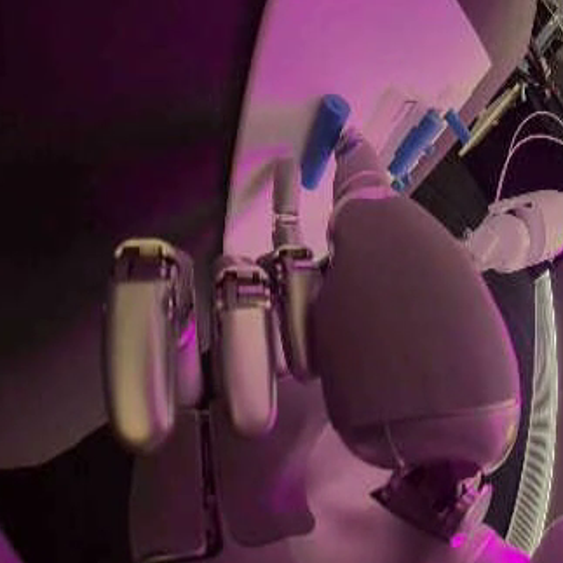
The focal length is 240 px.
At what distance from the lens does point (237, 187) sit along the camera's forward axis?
12.2 cm

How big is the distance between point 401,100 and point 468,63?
14.5cm

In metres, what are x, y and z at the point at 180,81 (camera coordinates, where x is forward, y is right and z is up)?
(0.066, -0.038, 0.052)

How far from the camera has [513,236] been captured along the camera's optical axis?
0.267m

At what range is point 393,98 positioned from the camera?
129 mm

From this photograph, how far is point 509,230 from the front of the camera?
27.1cm

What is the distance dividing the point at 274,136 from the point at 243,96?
2.7 centimetres

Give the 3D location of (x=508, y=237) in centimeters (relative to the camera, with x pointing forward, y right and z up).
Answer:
(27.4, 38.2, 4.4)

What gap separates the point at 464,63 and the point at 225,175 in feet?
0.833

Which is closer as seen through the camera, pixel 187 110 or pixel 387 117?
pixel 187 110

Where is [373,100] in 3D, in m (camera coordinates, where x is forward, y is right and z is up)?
(0.124, 0.058, 0.094)

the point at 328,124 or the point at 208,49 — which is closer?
the point at 208,49

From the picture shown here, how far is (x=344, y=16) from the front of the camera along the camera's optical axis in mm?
68

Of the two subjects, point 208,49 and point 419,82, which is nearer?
point 208,49

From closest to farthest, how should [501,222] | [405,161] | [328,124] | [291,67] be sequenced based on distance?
[291,67] < [328,124] < [405,161] < [501,222]

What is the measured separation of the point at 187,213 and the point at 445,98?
0.275 meters

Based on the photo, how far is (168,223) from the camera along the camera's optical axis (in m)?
0.119

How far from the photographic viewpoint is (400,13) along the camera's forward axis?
7.5 cm

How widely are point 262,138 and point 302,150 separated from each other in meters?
0.034

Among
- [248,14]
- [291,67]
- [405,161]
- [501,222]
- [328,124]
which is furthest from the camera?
[501,222]

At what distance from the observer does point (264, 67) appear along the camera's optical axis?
0.241ft

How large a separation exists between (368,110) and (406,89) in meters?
0.044

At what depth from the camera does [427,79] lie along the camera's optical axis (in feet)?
0.445
